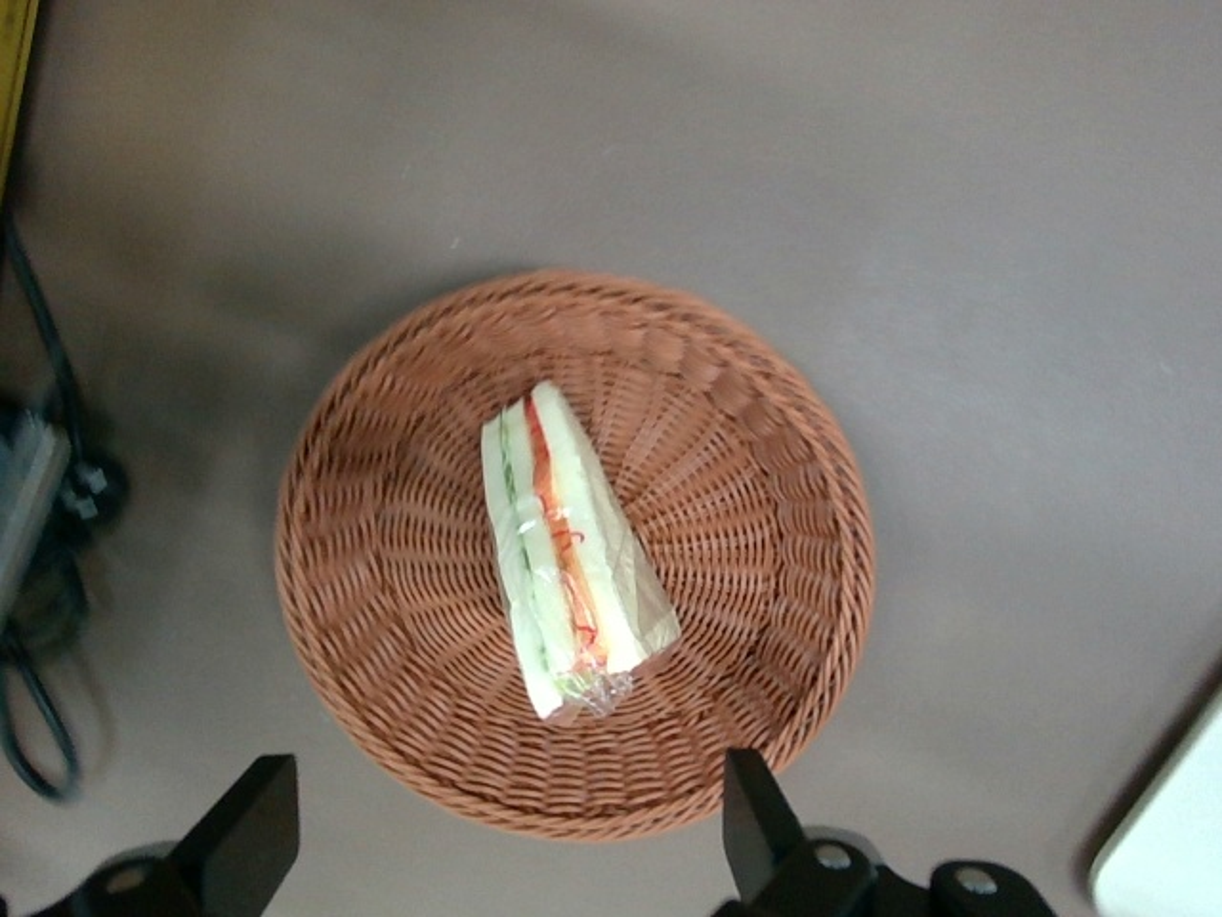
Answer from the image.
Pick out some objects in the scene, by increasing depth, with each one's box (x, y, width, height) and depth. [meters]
- wrapped sandwich: [481, 382, 199, 338]; 0.299 m
- brown wicker basket: [277, 271, 596, 570]; 0.391 m

